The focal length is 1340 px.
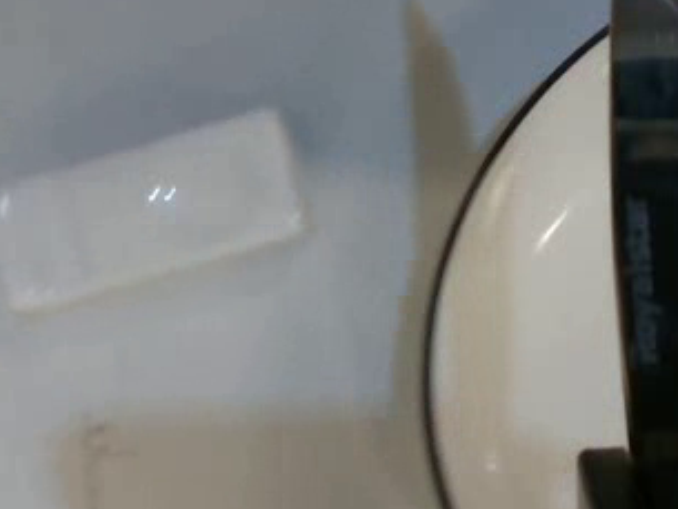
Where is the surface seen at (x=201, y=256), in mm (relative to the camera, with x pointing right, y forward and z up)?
(-32, 320, -1)

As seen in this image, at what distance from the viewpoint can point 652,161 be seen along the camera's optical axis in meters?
0.160

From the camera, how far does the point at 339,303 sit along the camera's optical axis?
1.082 ft

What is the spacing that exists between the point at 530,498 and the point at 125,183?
121 mm

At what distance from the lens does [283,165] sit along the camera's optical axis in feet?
1.037

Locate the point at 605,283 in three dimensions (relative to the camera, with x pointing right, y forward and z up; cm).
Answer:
(6.3, 31.5, -0.7)

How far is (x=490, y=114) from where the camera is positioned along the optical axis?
12.80 inches

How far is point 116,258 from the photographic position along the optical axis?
32.2 cm

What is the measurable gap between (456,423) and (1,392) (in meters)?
0.118

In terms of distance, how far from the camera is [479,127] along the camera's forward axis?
0.325m

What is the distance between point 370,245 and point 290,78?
0.045 m

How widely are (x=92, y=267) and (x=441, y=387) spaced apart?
0.291ft

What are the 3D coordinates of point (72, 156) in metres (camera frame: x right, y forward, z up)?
(-0.066, 0.339, 0.024)

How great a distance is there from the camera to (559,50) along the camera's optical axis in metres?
0.323

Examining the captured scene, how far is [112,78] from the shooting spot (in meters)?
0.338

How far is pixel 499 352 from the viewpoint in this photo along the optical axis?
31.0 cm

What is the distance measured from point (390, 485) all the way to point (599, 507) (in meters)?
0.174

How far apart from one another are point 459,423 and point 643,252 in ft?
0.476
